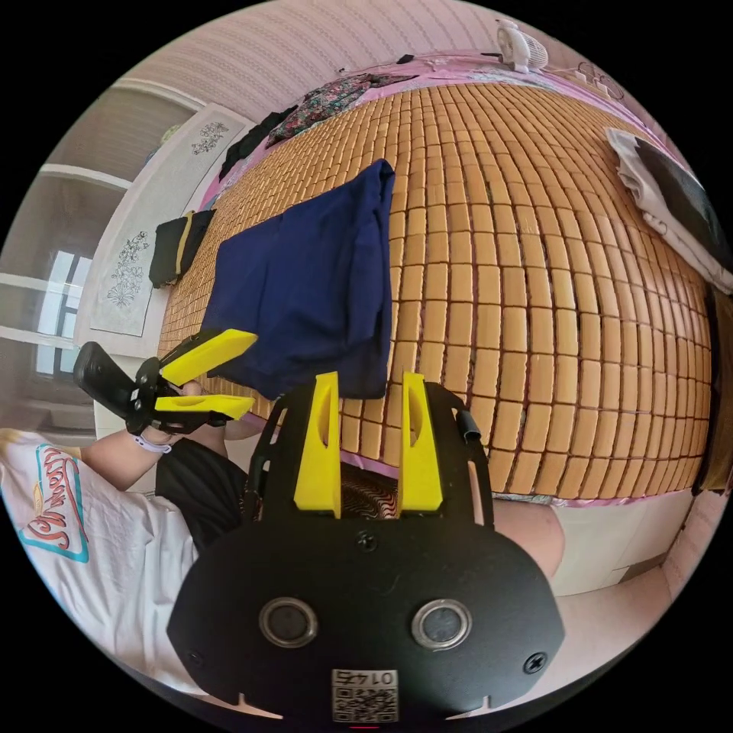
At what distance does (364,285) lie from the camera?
0.688ft

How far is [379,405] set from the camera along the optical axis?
216 millimetres

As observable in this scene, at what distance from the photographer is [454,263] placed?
190 mm

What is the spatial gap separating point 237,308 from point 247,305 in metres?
0.031

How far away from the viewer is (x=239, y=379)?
0.328m

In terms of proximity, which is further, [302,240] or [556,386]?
[302,240]

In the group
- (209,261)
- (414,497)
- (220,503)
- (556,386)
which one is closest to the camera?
(414,497)

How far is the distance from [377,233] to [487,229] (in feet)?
0.398

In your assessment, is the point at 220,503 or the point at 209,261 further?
the point at 209,261

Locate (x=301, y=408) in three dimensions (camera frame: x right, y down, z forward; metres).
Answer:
(-0.028, 0.015, 0.091)

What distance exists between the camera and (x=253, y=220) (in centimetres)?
42.4

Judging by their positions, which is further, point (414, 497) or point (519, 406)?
point (519, 406)

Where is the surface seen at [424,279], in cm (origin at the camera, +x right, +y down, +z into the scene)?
(6.0, -9.5, 20.3)

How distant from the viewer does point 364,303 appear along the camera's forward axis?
20.9 cm

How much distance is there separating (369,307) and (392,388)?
0.083 m

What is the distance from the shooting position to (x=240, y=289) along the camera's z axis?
0.357 meters

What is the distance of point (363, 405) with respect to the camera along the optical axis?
0.226m

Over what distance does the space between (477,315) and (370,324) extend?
10.2 centimetres

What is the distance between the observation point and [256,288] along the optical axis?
1.092ft

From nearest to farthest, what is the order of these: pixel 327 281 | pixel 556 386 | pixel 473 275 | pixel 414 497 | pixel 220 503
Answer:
pixel 414 497 < pixel 556 386 < pixel 473 275 < pixel 327 281 < pixel 220 503

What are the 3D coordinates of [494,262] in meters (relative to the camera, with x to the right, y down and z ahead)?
(0.125, -0.108, 0.171)

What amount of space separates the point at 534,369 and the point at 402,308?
0.450 feet

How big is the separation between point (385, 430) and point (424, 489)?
0.151m
